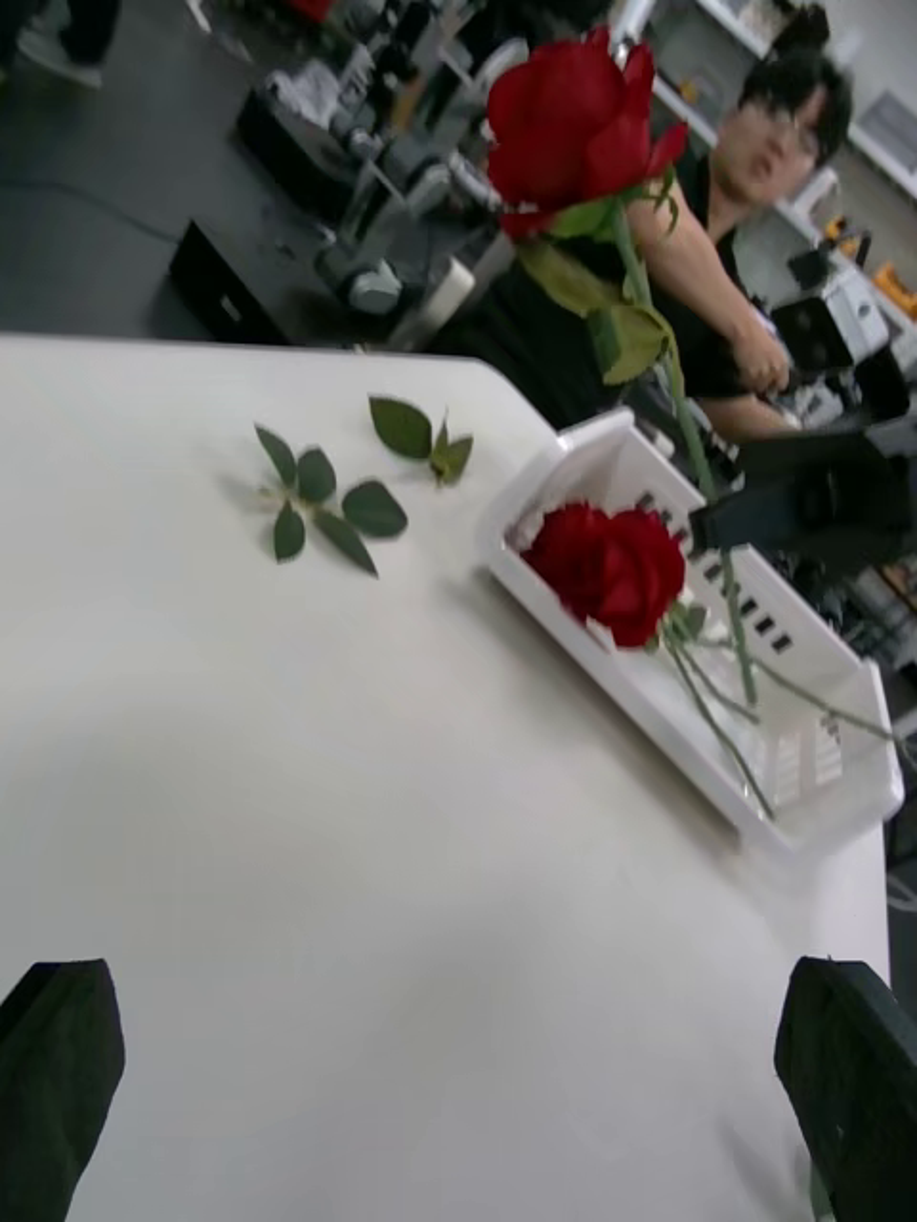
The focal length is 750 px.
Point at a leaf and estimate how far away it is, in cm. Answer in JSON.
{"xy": [400, 426], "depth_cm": 64.9}
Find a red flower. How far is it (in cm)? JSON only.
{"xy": [629, 575], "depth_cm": 54.7}
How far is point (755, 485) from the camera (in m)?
0.376
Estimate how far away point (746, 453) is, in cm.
39.9
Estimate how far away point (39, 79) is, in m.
2.441
